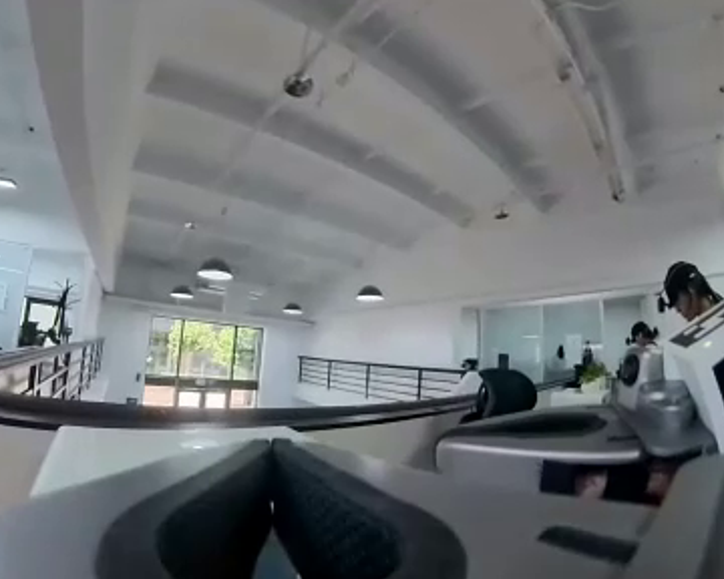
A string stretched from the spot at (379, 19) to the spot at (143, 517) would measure 9.6 feet.
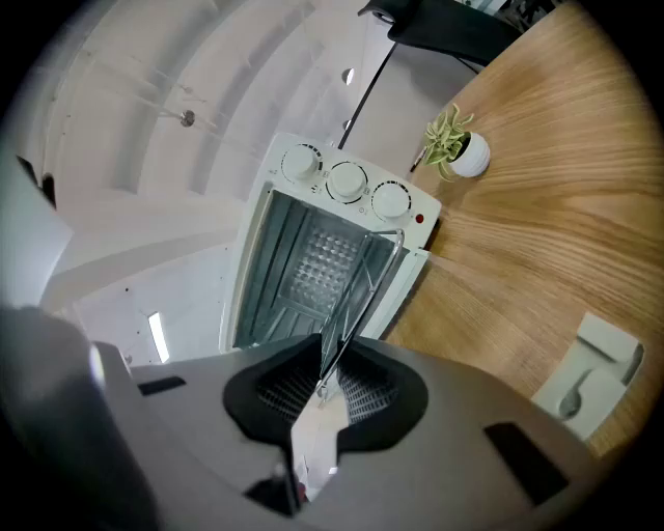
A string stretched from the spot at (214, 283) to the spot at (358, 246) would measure 14.9 feet.
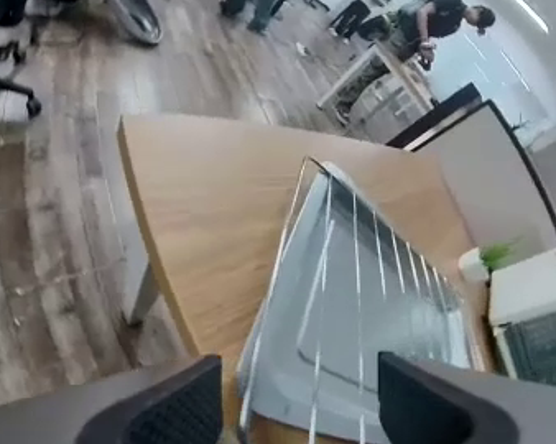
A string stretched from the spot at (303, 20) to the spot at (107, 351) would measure 14.1 feet.
